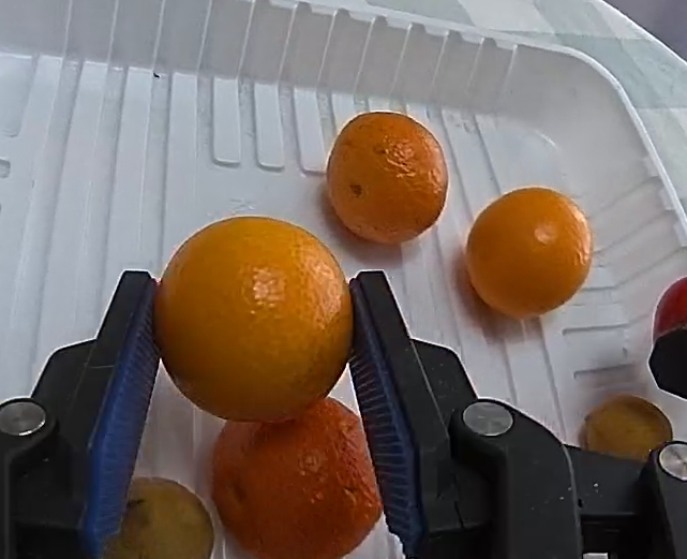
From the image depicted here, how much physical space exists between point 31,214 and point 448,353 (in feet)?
0.408

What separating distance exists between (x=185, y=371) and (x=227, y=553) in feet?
0.195

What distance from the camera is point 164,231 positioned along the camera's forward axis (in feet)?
0.597

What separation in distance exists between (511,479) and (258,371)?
1.88 inches

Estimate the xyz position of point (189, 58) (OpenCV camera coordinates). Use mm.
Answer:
(-52, -74, 211)

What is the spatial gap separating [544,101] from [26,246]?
0.664ft

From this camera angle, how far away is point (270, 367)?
0.108 metres

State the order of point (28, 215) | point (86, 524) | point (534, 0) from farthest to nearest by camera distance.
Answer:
point (534, 0) → point (28, 215) → point (86, 524)

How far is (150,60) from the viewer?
20.7cm

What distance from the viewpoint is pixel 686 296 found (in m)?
0.173

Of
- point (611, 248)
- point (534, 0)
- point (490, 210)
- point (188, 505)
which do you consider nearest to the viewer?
point (188, 505)

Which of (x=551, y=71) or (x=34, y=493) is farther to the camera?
(x=551, y=71)

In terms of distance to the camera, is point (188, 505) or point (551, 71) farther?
point (551, 71)

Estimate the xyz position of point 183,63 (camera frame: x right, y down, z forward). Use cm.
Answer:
(-5.4, -7.2, 21.1)

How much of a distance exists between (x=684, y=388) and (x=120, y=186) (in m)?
0.168

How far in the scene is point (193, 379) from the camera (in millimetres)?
111

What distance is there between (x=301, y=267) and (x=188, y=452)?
0.222 ft

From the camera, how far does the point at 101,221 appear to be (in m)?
0.176

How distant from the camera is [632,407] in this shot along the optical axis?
0.182m

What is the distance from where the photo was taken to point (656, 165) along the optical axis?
23.1cm

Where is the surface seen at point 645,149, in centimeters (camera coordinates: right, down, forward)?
(11.8, -4.4, 23.5)

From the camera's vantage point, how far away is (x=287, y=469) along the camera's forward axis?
0.126 metres

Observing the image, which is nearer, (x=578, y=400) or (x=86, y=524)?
(x=86, y=524)
